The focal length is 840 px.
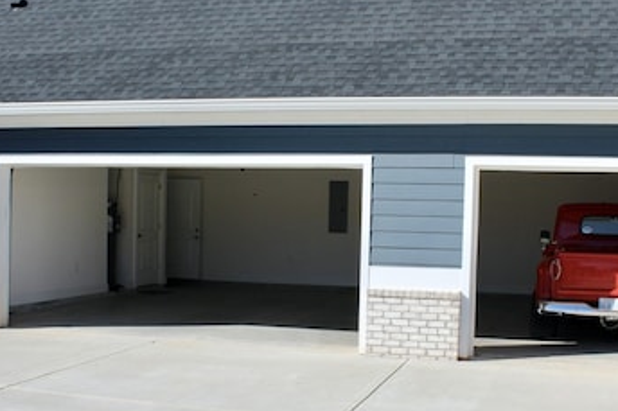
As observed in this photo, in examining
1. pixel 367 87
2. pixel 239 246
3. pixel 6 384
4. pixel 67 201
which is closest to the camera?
pixel 6 384

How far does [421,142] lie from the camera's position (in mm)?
9843

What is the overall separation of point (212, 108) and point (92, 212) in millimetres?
5641

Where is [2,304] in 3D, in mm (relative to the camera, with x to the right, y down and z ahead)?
(-4304, 1395, 11881)

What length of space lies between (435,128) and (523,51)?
4.52ft

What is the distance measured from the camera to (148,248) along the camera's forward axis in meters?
17.2

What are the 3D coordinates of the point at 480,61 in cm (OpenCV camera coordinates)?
(201, -168, 981)

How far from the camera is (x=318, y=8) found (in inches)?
452

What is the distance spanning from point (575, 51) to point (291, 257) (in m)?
9.96

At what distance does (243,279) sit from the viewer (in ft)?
61.6

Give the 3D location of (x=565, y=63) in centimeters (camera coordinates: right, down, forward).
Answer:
(291, -161, 947)

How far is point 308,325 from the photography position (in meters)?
12.6

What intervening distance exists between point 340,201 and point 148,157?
7.61m

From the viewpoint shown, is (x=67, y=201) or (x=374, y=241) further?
(x=67, y=201)

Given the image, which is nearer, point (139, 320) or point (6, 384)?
point (6, 384)

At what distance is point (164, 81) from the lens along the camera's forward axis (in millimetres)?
10828

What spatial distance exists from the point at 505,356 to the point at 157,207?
9468 mm

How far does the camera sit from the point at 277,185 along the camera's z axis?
18566mm

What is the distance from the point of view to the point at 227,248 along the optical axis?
19.0 metres

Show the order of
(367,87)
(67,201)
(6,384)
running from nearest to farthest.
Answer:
1. (6,384)
2. (367,87)
3. (67,201)

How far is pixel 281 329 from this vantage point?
12121 millimetres

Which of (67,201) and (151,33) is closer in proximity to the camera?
(151,33)

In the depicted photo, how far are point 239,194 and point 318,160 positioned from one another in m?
8.73
